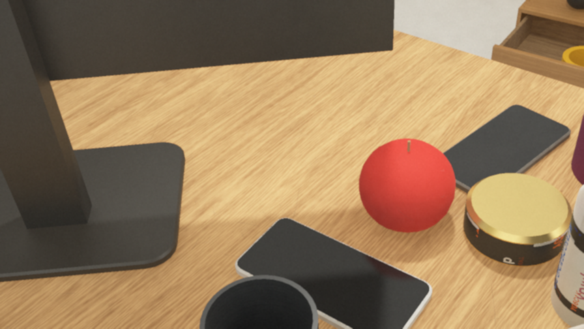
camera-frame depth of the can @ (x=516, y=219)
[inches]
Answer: 21.7
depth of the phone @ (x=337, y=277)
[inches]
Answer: 21.7
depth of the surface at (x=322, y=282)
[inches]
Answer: 21.6
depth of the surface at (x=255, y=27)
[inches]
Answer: 21.0
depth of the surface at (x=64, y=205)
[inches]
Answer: 23.7
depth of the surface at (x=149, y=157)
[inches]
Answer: 27.1
